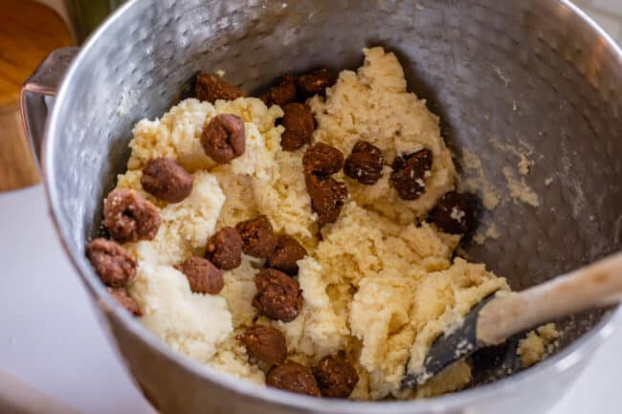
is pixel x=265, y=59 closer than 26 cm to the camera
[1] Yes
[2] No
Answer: [2]
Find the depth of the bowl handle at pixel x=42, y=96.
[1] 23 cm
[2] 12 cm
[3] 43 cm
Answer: [3]
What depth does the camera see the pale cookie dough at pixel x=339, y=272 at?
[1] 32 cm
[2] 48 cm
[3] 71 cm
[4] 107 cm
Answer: [2]
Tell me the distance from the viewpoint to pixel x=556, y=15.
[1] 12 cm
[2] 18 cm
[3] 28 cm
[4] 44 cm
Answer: [4]
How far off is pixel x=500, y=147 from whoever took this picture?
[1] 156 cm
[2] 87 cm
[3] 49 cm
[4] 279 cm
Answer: [3]
